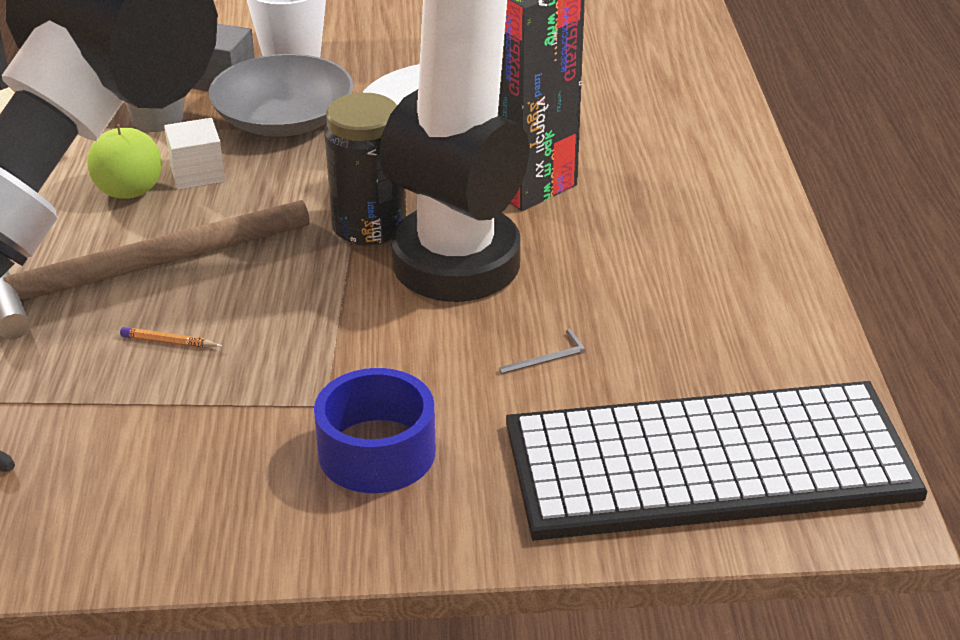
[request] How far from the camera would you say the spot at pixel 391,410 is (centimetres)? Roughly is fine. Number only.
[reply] 123
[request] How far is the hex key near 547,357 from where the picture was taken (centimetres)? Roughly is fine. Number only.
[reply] 129
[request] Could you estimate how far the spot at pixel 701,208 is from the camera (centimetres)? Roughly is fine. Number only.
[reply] 148
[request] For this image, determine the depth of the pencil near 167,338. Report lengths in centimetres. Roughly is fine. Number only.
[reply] 131
